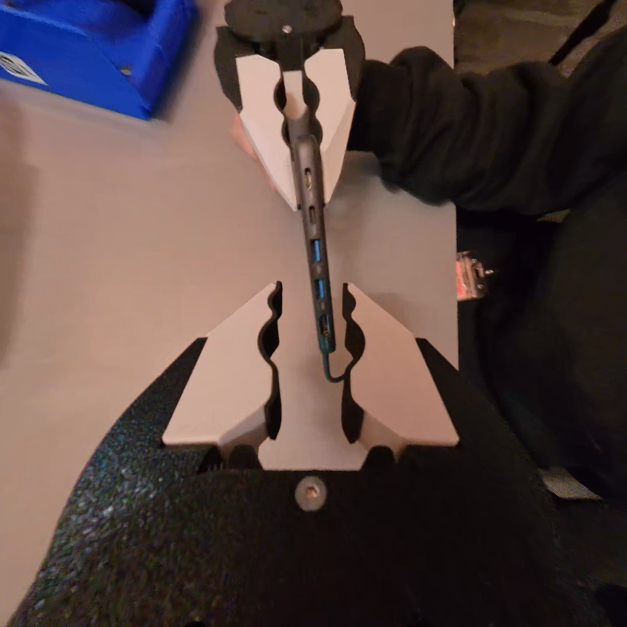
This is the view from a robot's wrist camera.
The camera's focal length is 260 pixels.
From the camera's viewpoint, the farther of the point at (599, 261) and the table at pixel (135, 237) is the table at pixel (135, 237).
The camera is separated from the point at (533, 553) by 46 millimetres.
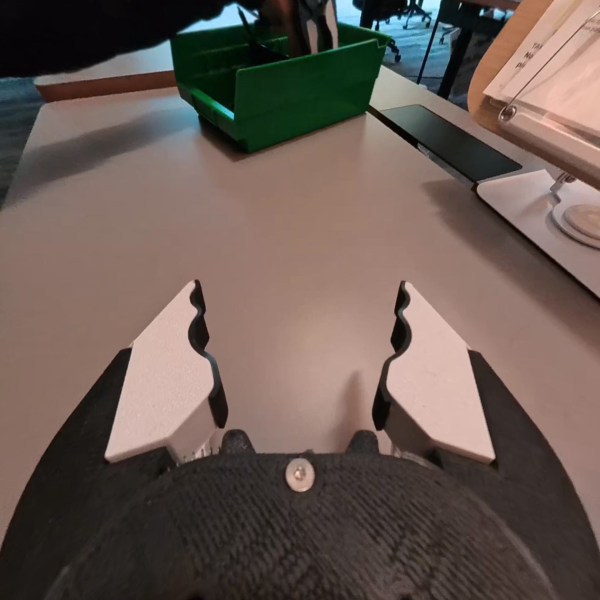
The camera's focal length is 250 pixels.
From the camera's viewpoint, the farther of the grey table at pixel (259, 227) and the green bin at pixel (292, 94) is the green bin.
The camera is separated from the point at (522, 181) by 346 millimetres.
